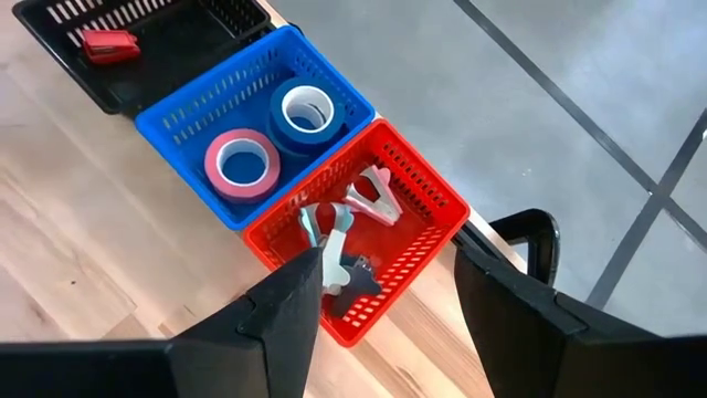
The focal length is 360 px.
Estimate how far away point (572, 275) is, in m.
1.301
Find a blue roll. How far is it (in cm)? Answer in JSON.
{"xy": [293, 108], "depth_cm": 31.0}
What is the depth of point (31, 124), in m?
0.289
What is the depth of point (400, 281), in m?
0.274
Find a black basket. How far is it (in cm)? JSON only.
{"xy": [190, 32], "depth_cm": 34.3}
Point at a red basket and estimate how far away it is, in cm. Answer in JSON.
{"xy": [401, 247], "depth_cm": 32.9}
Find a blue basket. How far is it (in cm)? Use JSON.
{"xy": [219, 104], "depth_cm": 31.0}
